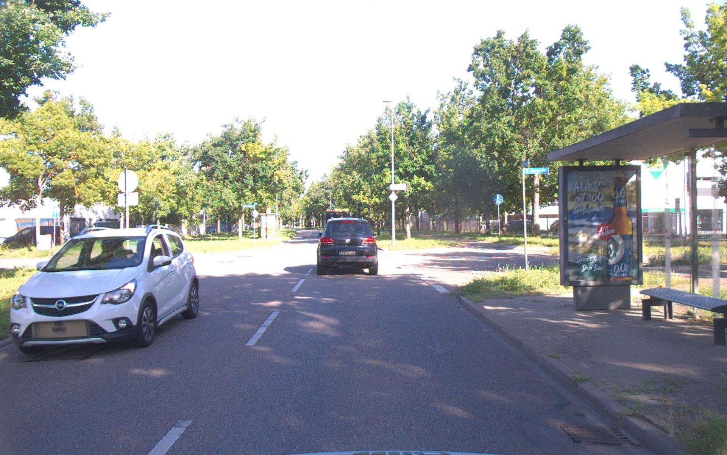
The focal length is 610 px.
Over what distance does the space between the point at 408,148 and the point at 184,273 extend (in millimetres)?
33779

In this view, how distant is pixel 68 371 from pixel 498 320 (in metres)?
5.95

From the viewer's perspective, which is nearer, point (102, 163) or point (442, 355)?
point (442, 355)

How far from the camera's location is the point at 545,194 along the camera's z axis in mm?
45529

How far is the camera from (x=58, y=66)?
11.8m

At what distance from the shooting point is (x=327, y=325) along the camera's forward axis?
9496mm

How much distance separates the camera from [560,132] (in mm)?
41426

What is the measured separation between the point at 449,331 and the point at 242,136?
39.9m

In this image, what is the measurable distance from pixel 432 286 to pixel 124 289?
8.40 metres

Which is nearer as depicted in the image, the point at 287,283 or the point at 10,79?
the point at 10,79

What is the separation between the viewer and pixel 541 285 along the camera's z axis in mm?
13406

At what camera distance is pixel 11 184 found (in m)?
39.6

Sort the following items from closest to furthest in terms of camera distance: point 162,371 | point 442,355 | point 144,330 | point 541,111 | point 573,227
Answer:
point 162,371, point 442,355, point 144,330, point 573,227, point 541,111

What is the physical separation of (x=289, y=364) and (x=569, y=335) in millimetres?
3742

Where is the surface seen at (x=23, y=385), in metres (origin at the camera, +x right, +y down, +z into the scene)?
(-3.59, 1.59, 6.33)

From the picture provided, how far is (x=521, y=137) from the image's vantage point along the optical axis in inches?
1481

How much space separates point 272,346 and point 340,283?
7.84 meters

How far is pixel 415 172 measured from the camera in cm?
4551

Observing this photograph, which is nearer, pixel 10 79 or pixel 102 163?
pixel 10 79

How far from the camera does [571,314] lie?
9.73m

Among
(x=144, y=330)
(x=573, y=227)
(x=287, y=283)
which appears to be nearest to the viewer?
(x=144, y=330)

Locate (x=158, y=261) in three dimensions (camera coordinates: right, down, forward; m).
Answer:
(-3.10, 0.53, 9.02)

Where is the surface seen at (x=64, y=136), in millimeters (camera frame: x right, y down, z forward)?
(-18094, -4928, 36321)
